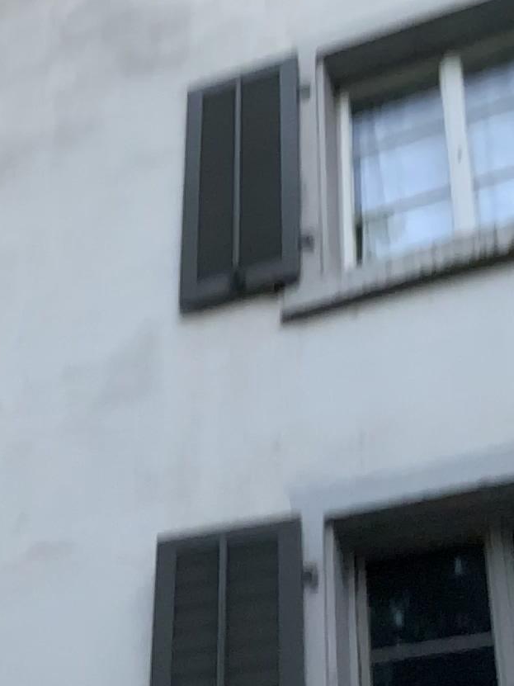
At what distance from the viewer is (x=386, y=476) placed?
4724mm

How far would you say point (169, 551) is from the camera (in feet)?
15.6

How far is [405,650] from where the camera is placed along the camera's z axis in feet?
14.7

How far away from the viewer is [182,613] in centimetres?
457

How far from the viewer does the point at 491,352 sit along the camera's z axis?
491 cm
